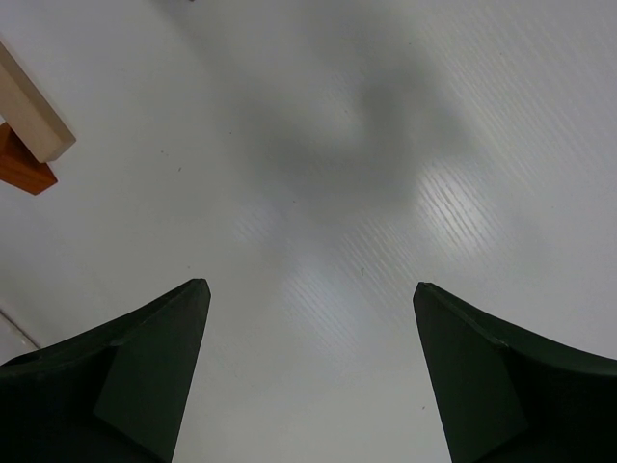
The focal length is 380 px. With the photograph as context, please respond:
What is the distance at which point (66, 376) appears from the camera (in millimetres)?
65

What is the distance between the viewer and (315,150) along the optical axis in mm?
267

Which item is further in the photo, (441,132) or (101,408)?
(441,132)

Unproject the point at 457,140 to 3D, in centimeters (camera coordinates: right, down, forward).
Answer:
(9.3, -6.3, 24.9)

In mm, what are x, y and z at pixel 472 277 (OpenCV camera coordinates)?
(115, 30, 277)

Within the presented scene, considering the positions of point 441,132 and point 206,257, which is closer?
point 441,132

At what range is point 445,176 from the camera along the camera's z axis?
0.844 ft

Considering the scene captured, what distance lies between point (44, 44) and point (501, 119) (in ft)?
1.065

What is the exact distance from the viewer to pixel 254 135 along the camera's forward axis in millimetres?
270

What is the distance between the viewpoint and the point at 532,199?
25.3cm

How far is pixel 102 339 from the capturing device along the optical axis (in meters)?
0.087

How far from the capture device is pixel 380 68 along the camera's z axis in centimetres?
24.2

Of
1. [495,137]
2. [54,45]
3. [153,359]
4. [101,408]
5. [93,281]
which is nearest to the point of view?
[101,408]

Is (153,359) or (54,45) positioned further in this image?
(54,45)

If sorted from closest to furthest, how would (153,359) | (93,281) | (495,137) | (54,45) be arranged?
1. (153,359)
2. (495,137)
3. (54,45)
4. (93,281)

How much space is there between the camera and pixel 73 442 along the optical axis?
6.8 centimetres

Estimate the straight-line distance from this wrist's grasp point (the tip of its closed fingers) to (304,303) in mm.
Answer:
163

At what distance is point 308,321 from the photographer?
31.3 centimetres

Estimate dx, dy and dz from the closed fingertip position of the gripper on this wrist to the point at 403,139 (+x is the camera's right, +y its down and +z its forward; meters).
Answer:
(0.062, -0.086, 0.105)

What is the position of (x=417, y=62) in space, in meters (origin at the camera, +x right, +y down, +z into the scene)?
(0.065, -0.110, 0.238)

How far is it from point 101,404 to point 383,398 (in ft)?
0.953

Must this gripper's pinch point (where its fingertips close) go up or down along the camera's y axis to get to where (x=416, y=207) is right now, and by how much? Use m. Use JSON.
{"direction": "up", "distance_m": 0.042}

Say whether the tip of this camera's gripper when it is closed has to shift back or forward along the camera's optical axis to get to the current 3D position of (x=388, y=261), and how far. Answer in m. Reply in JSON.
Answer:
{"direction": "forward", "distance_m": 0.135}

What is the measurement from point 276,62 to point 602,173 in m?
0.223

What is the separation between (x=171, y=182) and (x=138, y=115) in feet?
0.177

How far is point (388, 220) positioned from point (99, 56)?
239 millimetres
